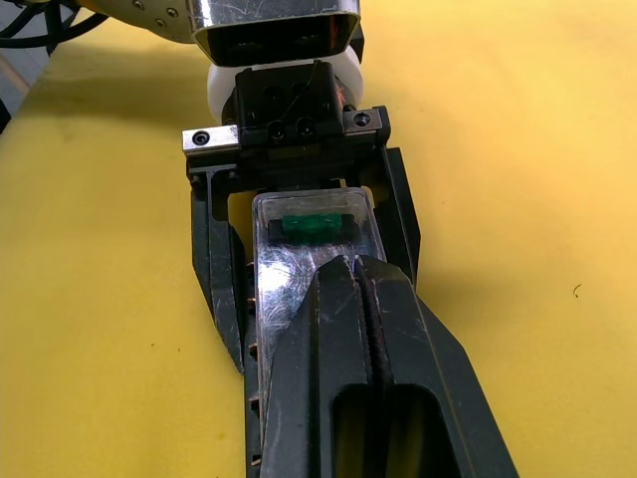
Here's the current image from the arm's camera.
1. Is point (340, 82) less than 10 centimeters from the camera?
no
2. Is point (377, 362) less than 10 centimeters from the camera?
yes
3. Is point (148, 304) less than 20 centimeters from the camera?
yes
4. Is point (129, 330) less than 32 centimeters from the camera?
yes
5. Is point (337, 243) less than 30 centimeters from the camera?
yes
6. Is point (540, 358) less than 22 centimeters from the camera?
yes
